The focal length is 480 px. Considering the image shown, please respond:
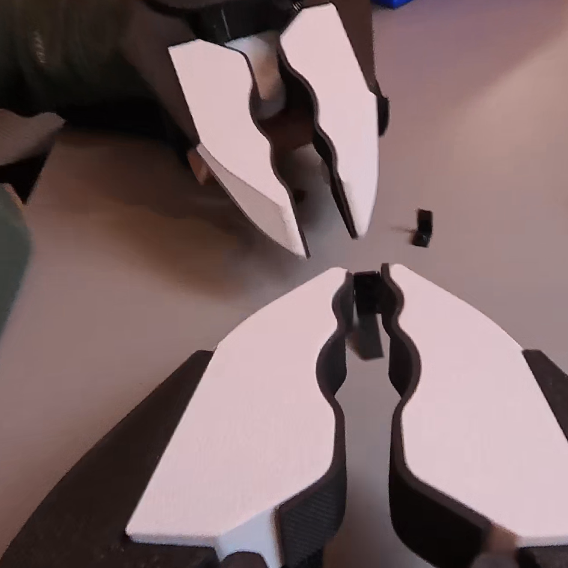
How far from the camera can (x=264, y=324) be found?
0.345 ft

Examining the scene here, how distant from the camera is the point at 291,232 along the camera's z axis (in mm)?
184

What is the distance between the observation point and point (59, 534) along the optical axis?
0.069m

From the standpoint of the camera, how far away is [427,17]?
38.1cm

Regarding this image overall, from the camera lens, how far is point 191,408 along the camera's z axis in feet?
0.283

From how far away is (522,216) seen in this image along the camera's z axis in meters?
0.229

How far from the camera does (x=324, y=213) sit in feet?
0.864
